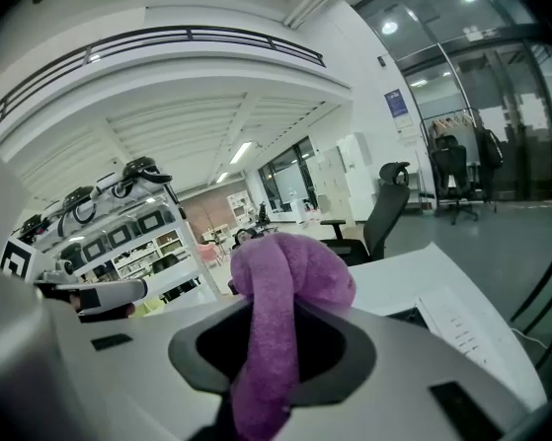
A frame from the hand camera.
Determine the additional camera distance of point <195, 214> over point <211, 112>.
about 3.14 metres

How much distance separates the camera from point <179, 165>?
about 3.24 metres

please estimate depth for point <366, 181>
about 2.44 metres

Distance from point <273, 177> to point <176, 259>?
about 4.46 metres

